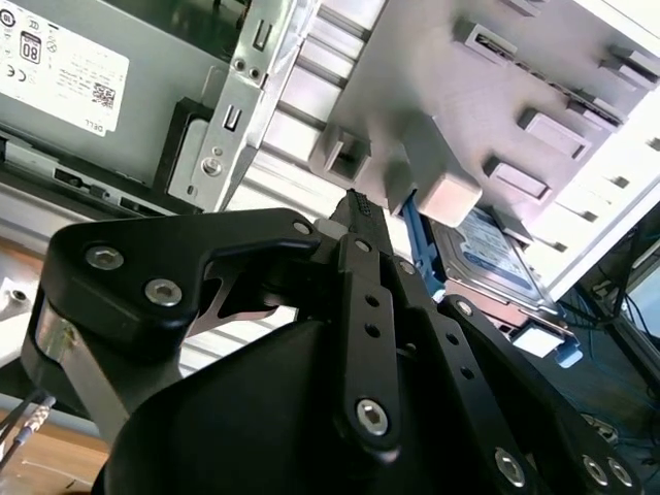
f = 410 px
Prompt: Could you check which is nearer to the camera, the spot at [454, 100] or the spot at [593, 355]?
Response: the spot at [454, 100]

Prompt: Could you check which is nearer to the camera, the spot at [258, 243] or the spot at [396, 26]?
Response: the spot at [258, 243]

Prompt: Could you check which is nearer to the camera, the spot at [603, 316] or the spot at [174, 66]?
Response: the spot at [174, 66]

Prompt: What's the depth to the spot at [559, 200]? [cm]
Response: approximately 38.0 centimetres

